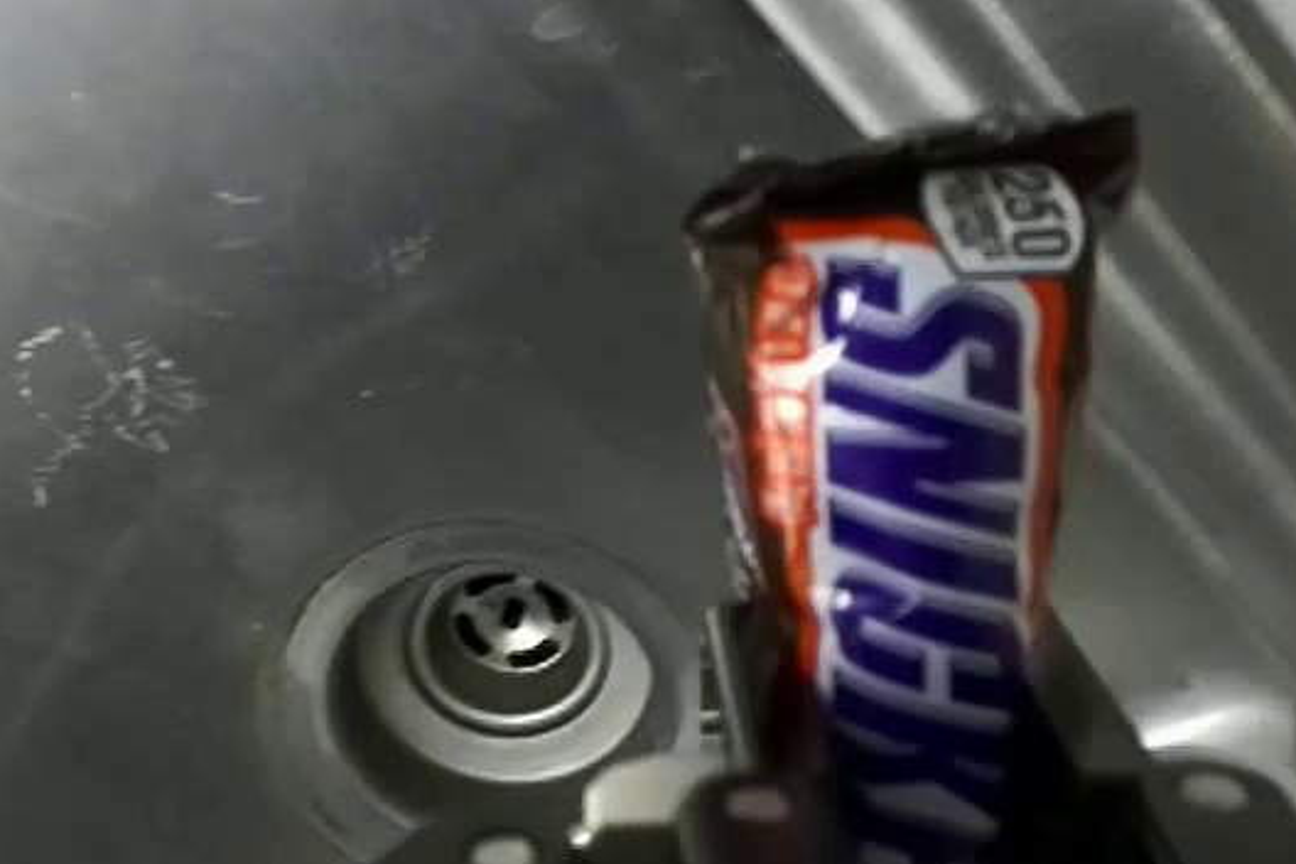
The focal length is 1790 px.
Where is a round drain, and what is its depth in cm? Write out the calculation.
Position in the image: (482, 636)
Opposite edges: (265, 732), (665, 604)
Size in the image = √((665 − 265)² + (732 − 604)²) = 420 px
True size ≈ 11.2 cm
Depth = focal length × true size / size in the image = 1790 × 11.2 / 420 = 47.7 cm
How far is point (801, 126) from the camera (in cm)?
38.2
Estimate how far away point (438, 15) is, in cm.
37.8
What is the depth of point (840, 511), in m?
0.141
